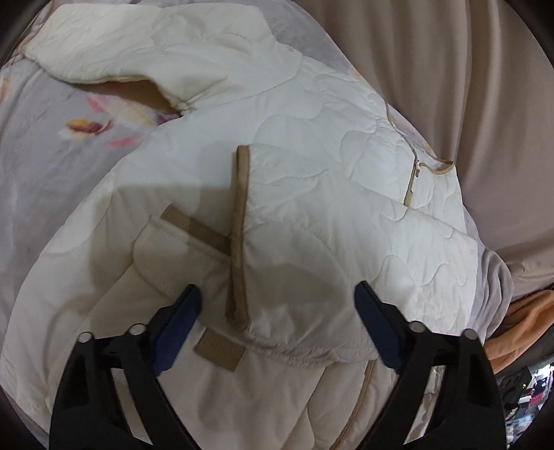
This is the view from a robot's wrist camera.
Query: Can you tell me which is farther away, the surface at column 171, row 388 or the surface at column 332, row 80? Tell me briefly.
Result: The surface at column 332, row 80 is further.
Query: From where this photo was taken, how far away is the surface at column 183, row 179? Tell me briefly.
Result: It's 129 mm away.
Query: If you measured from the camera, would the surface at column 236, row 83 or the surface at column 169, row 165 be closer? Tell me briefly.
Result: Looks like the surface at column 169, row 165.
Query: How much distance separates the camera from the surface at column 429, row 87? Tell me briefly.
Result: Roughly 254 mm.
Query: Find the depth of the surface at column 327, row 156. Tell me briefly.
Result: It's 200 mm away.
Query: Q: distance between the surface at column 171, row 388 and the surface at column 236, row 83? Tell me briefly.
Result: It comes to 240 mm.
